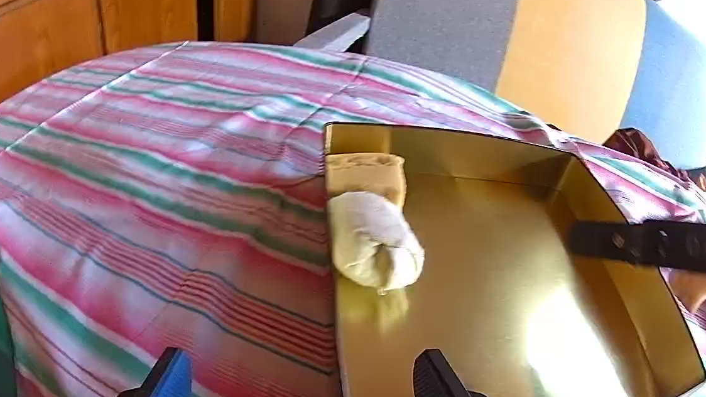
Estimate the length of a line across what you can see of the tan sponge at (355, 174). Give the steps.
True size ~ 6.5 cm
Edges: (325, 170), (406, 181)
Size in pixels = sqrt((406 - 325)**2 + (181 - 170)**2) = 82 px
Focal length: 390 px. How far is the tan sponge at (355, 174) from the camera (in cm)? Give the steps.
Distance = focal length * true size / size in pixels = 390 * 6.5 / 82 = 30.9 cm
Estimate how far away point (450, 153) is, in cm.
34.6
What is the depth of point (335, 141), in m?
0.335
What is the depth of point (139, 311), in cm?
23.7
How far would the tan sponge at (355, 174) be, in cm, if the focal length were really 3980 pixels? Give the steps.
Distance = focal length * true size / size in pixels = 3980 * 6.5 / 82 = 315.5 cm
